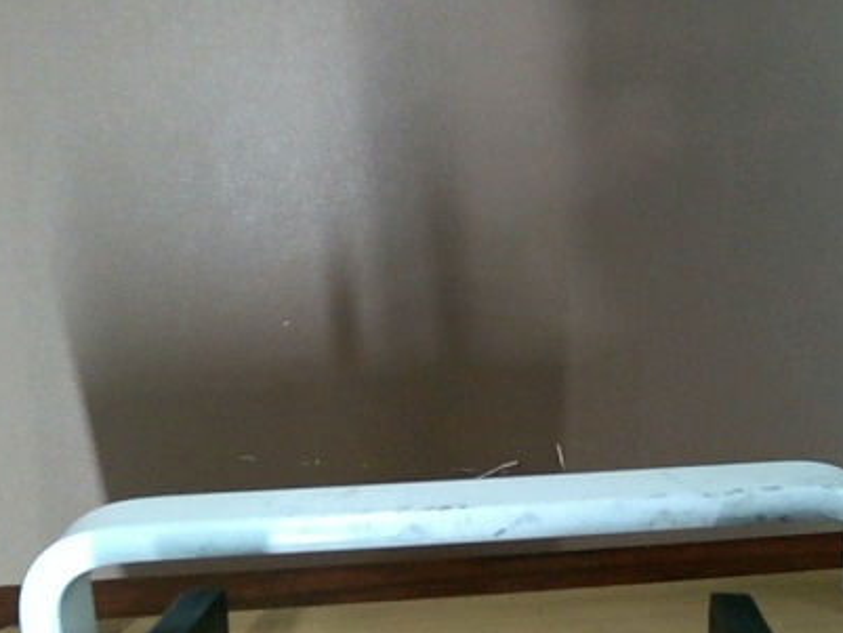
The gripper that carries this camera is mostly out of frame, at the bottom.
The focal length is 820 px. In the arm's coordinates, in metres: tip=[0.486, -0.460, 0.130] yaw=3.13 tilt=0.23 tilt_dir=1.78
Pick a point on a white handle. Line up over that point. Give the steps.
White handle: at (171, 528)
Spot straight below the gripper: (470, 615)
Gap right in the picture ≈ -0.053 m
Gap up in the picture ≈ 0.027 m
Picture right, in the arm's axes = (cos(yaw), sin(yaw)) = (cos(3.13), sin(3.13)) = (-1.000, 0.012)
Picture up, in the arm's axes = (-sin(yaw), cos(yaw)) = (-0.012, -1.000)
Move = gap right × picture right + gap up × picture up = -0.053 × (-1.000, 0.012) + 0.027 × (-0.012, -1.000) = (0.053, -0.028) m
Goal = tip + move = (0.486, -0.460) + (0.053, -0.028) = (0.539, -0.488) m
Length of the move = √(0.053² + (-0.028)²) = 0.060 m
Lined up already (within 0.02 m)? 0.060 ≥ 0.02, so no
